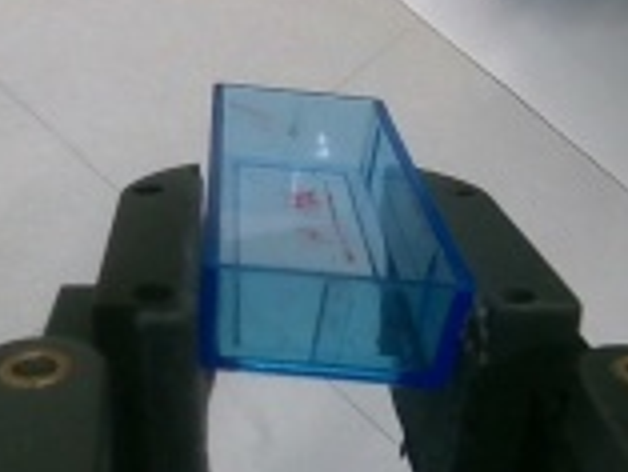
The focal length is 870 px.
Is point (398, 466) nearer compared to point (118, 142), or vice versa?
point (398, 466)

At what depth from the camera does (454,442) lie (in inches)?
3.63

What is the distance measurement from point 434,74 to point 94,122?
9.4 cm

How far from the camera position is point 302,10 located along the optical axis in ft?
0.805

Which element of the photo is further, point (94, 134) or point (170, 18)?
point (170, 18)

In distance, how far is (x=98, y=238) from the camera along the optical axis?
192 mm

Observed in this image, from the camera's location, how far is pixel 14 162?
0.197 m

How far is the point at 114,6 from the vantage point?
229mm

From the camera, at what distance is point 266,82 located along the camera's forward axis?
0.748 ft

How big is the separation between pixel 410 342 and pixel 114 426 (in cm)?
3.5

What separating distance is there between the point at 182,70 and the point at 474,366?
6.06 inches

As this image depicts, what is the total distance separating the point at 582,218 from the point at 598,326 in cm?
3.1

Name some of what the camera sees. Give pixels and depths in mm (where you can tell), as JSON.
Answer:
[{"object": "paper", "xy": [606, 34], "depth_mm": 271}, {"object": "clear blue cap", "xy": [322, 262]}]

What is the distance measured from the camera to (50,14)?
223 mm

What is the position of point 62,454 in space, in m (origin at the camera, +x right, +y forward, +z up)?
(-0.020, 0.066, -0.017)

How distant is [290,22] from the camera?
0.242 m

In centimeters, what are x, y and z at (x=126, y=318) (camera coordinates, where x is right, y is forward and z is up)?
(-1.9, 8.4, -0.8)

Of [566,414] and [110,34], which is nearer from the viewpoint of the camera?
[566,414]
